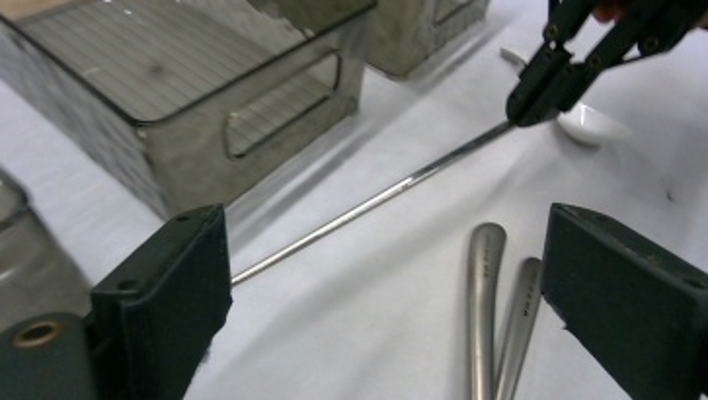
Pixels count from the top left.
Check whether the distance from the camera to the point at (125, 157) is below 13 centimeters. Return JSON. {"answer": false}
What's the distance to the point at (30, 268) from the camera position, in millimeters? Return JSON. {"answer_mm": 142}
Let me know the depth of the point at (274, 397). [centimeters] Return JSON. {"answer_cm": 17.3}
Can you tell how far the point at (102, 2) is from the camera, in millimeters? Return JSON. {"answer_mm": 345}
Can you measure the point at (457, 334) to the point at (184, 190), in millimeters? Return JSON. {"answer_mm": 143}
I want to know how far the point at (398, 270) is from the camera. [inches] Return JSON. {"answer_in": 8.5}
